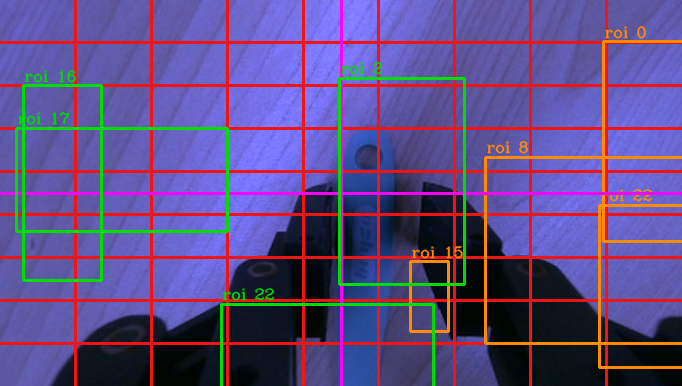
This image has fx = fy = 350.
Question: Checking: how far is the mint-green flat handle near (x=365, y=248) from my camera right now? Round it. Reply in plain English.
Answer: Its depth is about 10 cm.

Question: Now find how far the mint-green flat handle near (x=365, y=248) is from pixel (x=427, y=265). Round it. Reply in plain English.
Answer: Best guess: 2 cm.

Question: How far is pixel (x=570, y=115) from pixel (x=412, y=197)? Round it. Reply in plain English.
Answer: ~5 cm

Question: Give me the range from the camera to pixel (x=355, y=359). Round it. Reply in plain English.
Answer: It's roughly 11 cm from the lens.

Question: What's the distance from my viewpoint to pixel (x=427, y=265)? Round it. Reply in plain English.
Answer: Somewhere near 9 cm.

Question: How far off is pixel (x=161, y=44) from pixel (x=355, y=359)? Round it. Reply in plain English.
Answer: roughly 12 cm

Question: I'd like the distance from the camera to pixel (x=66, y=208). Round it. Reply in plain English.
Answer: Somewhere near 11 cm.

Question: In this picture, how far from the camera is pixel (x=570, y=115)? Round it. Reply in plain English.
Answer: Roughly 11 cm from the viewpoint.

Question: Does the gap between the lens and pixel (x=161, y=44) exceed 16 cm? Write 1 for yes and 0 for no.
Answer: 0

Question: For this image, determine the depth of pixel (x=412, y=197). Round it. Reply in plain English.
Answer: Somewhere near 11 cm.

